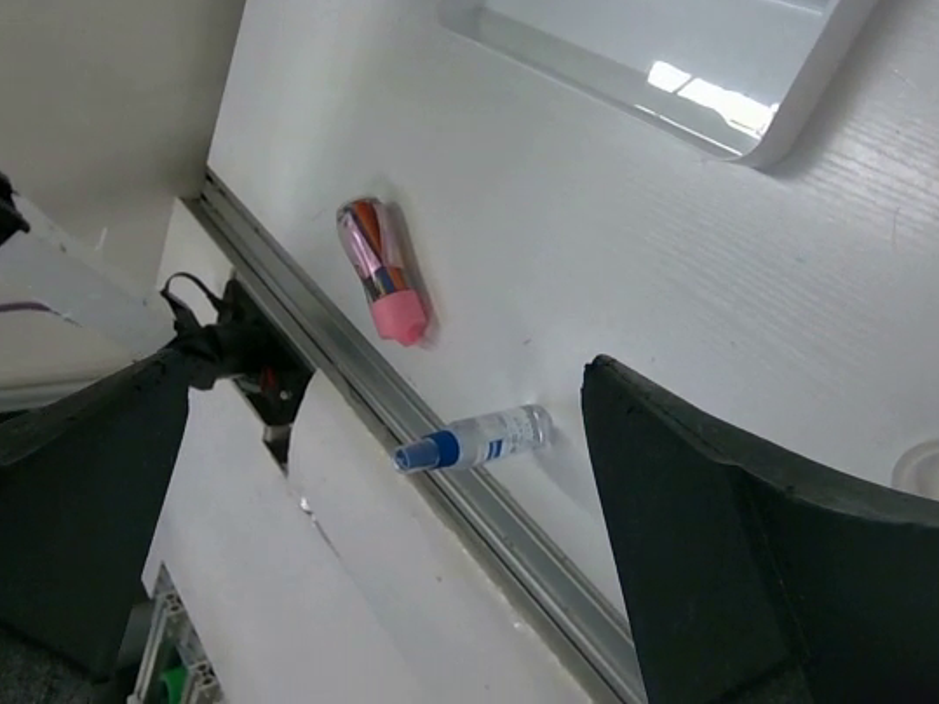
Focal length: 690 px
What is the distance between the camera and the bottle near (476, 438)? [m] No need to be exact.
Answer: 0.44 m
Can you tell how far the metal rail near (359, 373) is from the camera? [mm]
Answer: 661 mm
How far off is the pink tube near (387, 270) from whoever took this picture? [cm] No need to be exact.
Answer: 58 cm
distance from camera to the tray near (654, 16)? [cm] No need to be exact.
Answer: 42 cm
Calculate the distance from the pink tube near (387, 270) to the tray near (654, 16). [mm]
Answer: 277 mm
